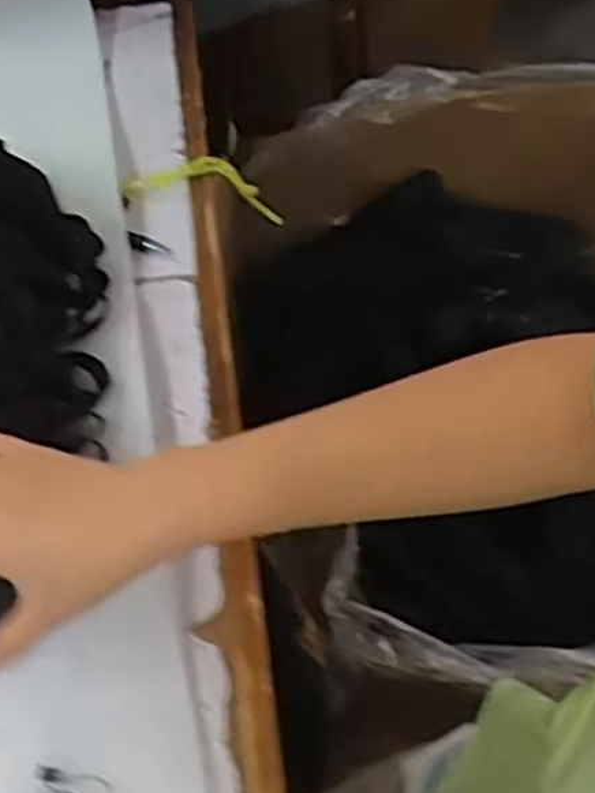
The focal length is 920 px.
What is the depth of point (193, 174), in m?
0.749
